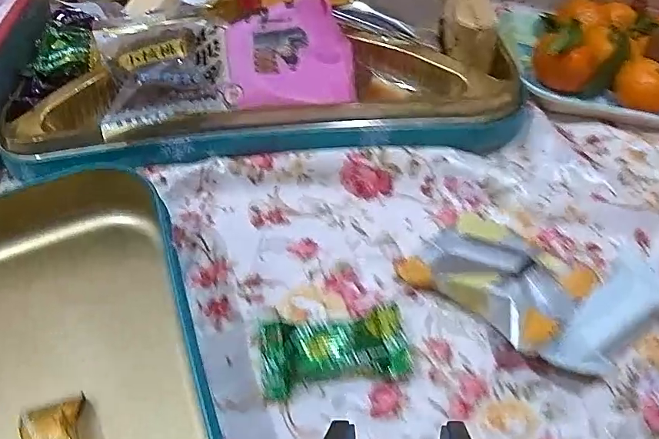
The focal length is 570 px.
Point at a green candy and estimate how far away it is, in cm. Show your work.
Position in the image: (332, 349)
Opposite edges: (257, 364), (404, 334)
Size in pixels = sqrt((404 - 257)**2 + (364 - 334)**2) = 150 px
Real size ~ 5.8 cm
Depth = focal length * real size / size in pixels = 570 * 5.8 / 150 = 22.0 cm
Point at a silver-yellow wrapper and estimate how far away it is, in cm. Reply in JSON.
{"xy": [487, 275], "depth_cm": 23.2}
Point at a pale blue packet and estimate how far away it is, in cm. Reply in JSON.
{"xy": [615, 312], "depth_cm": 22.3}
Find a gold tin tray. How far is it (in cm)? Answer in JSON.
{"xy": [12, 231], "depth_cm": 23.3}
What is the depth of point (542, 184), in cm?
28.1
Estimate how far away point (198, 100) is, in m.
0.261
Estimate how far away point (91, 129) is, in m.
0.251
